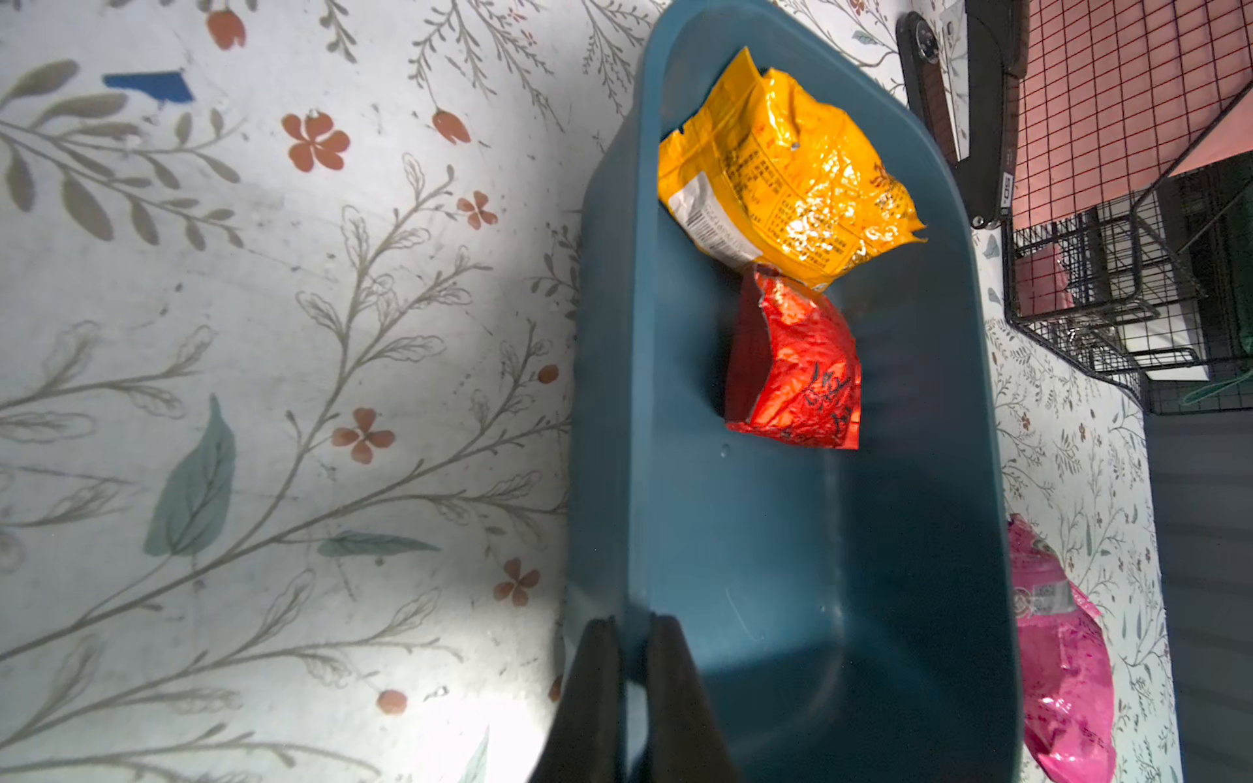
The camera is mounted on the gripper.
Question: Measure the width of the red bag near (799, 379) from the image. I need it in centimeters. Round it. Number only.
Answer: 5

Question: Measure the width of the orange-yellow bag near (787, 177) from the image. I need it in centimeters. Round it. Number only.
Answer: 9

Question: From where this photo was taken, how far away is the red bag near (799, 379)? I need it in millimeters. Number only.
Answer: 161

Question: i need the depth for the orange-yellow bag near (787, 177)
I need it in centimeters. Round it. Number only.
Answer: 15

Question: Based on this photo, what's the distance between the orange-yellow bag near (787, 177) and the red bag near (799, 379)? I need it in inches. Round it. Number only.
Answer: 3

